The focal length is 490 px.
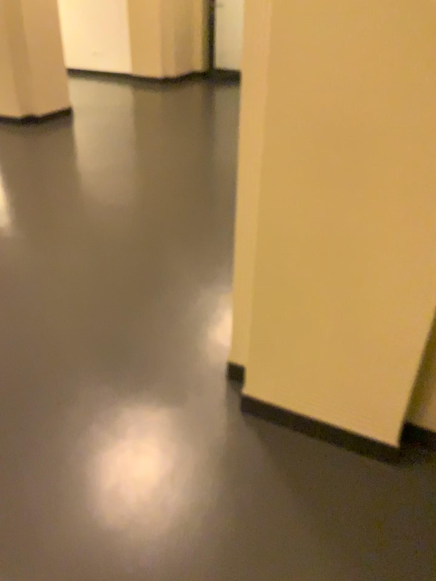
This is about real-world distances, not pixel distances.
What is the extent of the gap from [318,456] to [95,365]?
971 millimetres

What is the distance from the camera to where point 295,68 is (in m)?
1.20

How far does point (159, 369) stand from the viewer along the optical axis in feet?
6.77

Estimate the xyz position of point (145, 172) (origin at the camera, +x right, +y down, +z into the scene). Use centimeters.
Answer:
(-61, -95, 420)

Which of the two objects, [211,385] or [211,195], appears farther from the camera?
[211,195]

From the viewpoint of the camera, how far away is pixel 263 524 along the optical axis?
4.86 ft

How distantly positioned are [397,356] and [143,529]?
90 cm

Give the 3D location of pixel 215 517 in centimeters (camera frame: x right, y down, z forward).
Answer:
(0, 71, 150)

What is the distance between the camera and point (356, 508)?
1.53 meters

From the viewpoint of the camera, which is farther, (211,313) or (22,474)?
(211,313)

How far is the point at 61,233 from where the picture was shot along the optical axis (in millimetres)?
3150

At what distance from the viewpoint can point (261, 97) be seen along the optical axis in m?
1.40

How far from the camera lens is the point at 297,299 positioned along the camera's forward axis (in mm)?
1491

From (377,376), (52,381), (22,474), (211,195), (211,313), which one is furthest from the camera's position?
(211,195)

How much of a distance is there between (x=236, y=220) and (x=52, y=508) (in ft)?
3.47

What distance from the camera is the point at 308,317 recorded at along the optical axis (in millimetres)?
1503

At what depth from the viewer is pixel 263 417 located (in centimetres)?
179

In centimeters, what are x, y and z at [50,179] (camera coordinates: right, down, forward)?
(-136, -86, 403)

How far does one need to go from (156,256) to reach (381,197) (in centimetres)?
185

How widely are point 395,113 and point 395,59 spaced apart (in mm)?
115

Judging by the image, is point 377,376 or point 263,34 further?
point 377,376

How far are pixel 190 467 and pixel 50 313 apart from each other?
44.6 inches

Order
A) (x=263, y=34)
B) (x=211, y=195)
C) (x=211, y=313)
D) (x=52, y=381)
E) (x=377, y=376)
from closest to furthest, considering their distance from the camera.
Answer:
1. (x=263, y=34)
2. (x=377, y=376)
3. (x=52, y=381)
4. (x=211, y=313)
5. (x=211, y=195)
